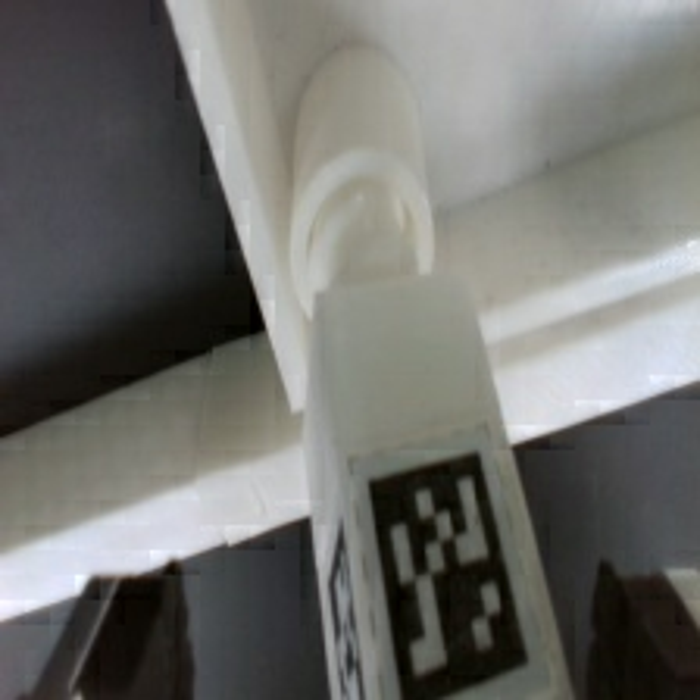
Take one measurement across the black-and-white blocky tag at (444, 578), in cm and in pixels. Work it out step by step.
Real size ≈ 2.0 cm
Edges: (385, 592), (504, 565)
Size in the image = √((504 − 385)² + (592 − 565)²) = 122 px
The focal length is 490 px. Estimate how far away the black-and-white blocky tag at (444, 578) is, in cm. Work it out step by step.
Depth = focal length × real size ÷ size in the image = 490 × 2.0 ÷ 122 = 8.0 cm
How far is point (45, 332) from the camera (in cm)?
15.7
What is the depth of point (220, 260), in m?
0.15
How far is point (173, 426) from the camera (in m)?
0.15
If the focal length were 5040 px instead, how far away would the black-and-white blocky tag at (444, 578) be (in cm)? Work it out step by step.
Depth = focal length × real size ÷ size in the image = 5040 × 2.0 ÷ 122 = 82.6 cm
